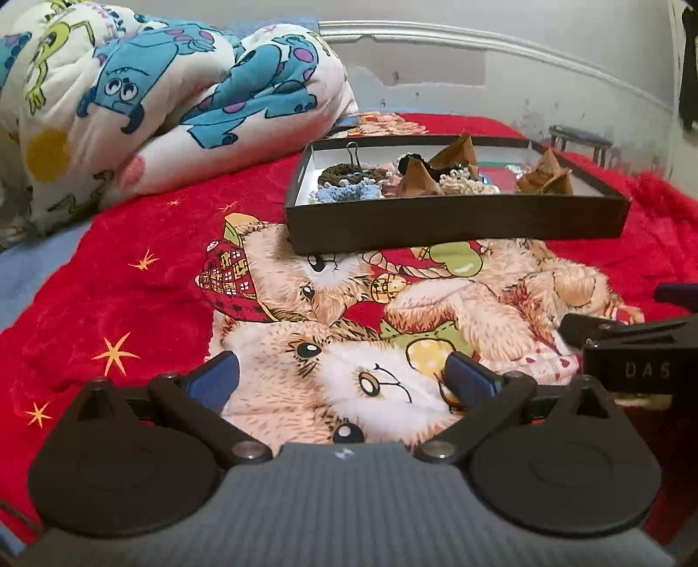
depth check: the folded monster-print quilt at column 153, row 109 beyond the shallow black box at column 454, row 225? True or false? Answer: true
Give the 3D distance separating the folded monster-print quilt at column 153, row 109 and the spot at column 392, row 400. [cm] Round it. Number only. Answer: 49
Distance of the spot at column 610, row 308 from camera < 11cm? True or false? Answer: false
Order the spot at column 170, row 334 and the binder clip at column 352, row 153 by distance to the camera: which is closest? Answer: spot at column 170, row 334
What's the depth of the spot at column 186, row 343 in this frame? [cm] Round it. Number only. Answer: 17
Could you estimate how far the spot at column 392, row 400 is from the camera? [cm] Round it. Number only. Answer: 13
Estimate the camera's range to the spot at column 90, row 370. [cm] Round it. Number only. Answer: 13
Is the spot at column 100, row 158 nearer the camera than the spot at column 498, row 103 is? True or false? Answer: true
